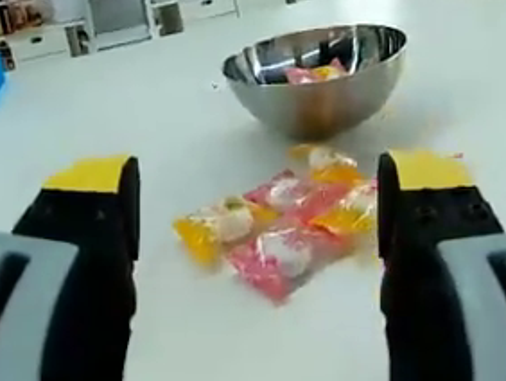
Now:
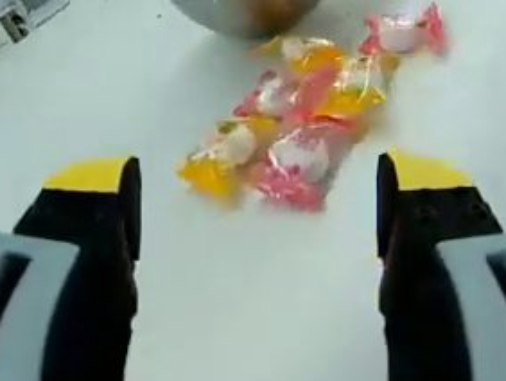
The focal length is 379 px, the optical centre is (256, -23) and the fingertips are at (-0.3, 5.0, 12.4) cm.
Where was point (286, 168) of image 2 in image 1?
[266, 256]
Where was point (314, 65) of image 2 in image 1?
[331, 179]
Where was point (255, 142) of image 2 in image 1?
[251, 227]
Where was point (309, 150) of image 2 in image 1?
[294, 249]
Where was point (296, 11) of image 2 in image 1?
[336, 125]
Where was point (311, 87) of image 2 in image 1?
[320, 196]
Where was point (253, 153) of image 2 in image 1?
[245, 235]
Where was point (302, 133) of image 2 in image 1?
[294, 233]
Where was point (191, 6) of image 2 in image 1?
[243, 90]
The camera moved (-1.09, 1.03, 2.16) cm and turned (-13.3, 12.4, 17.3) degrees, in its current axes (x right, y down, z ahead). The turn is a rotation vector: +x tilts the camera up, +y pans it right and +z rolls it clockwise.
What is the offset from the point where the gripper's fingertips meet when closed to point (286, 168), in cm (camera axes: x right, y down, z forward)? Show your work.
Match in image 1: (266, 256)
Lens distortion: too large to triangulate
Depth by eye ≈ 19.8 cm
Right of the camera ≈ 1.7 cm
Down from the camera ≈ 10.9 cm
From the fingertips = (right, down, depth) - fingertips = (1.7, 10.9, 19.8) - (-0.3, 5.0, 12.4) = (2.0, 5.9, 7.4) cm
Between the fingers? no
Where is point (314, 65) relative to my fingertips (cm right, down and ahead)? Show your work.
Match in image 1: (331, 179)
Lens distortion: too large to triangulate
Depth by eye ≈ 27.6 cm
Right of the camera ≈ 4.4 cm
Down from the camera ≈ 6.6 cm
From the fingertips = (right, down, depth) - fingertips = (4.4, 6.6, 27.6) - (-0.3, 5.0, 12.4) = (4.7, 1.6, 15.2) cm
Between the fingers? no
